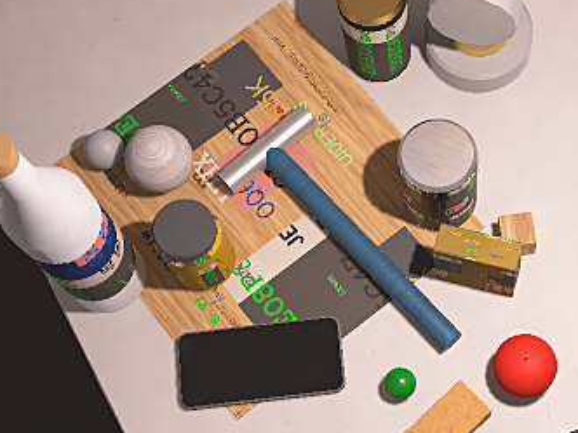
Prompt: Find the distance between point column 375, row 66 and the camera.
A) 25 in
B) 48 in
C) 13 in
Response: B

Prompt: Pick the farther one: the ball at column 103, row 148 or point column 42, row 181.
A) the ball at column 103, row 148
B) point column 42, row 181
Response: A

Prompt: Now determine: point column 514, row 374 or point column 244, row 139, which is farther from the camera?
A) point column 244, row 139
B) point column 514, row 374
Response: A

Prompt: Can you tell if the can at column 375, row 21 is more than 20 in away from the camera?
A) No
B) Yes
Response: B

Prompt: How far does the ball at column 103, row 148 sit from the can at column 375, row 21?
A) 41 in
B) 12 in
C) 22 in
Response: B

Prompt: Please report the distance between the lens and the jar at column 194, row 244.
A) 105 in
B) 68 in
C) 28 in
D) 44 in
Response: D

